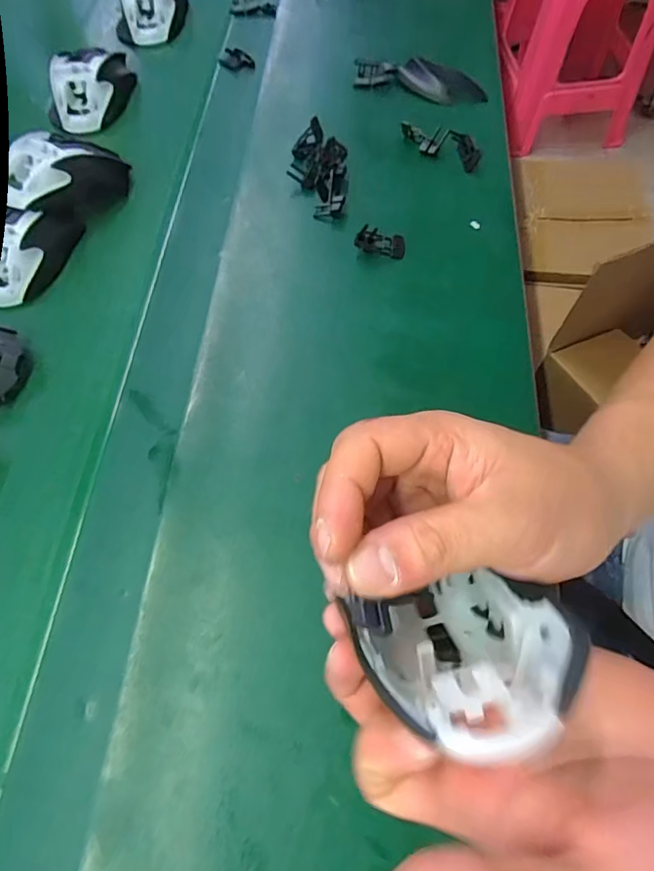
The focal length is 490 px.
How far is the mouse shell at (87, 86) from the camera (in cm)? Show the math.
Endpoints: (49, 83), (137, 83)
Physical span ≈ 8.8 cm
Span in pixels = 137 - 49 = 88 px
Distance = focal length × physical span / span in pixels = 490 × 8.8 / 88 = 49.0 cm
